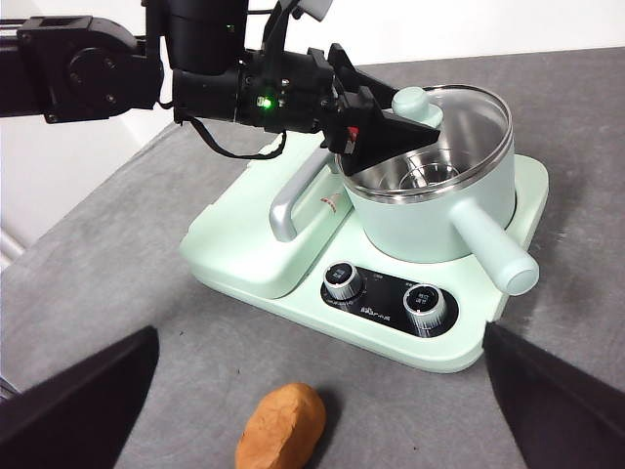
**What's the left/right, up/down, in/out move that gets the jaws onto the potato near (x=281, y=427)? Report lengths in cm.**
Relative to the gripper's fingertips, the potato near (x=281, y=427) is positioned 3.2 cm to the left, 20.7 cm down and 17.6 cm forward.

